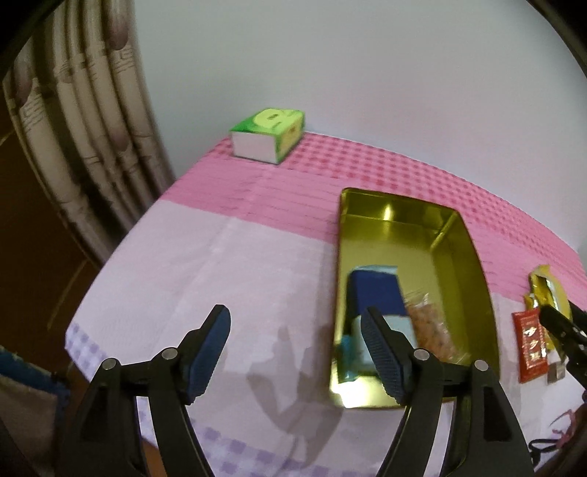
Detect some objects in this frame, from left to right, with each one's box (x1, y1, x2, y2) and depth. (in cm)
- green tissue pack: [230, 108, 305, 164], 33.7 cm
- gold metal tray: [330, 188, 499, 408], 27.1 cm
- clear plastic snack bag: [405, 292, 470, 364], 17.8 cm

